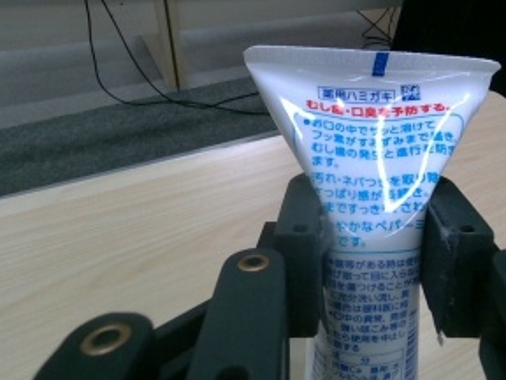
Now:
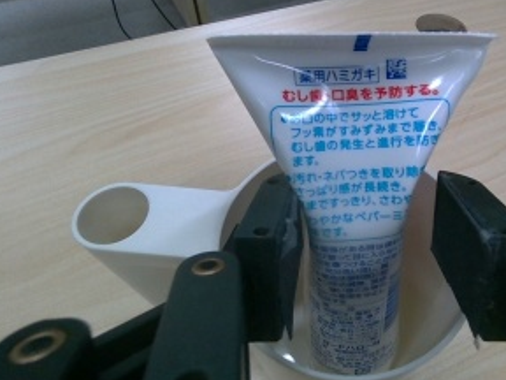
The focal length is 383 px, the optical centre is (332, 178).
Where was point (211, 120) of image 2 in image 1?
[211, 253]
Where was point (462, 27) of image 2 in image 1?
hidden
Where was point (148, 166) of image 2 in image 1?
[158, 299]
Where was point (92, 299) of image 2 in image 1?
out of view
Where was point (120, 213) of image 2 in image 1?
out of view
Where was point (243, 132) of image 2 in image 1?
hidden
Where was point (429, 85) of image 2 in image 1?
moved
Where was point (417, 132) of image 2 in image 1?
moved
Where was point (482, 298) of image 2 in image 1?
on the gripper
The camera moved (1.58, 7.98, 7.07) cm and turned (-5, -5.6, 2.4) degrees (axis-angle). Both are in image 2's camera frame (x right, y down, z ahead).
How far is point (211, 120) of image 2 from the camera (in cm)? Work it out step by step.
Match in image 1: (211, 253)
Lens distortion: small
Without the rotation = (211, 253) rotated by (5, 5.6, -2.4) degrees = (255, 221)
Disparity in y = 221 - 120 = 101 px
Pixels from centre = 221 - 178 = 43 px
Depth = (focal length × move down - pixels from centre × move ahead) / disparity = (383 × 7.98 - 43 × 7.07) / 101 = (3056.34 - 304.01) / 101 = 2752.33 / 101 = 27.3 cm
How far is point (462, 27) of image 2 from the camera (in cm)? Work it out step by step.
Match in image 1: hidden, so can't triangulate
Estimated depth ≈ 36.1 cm
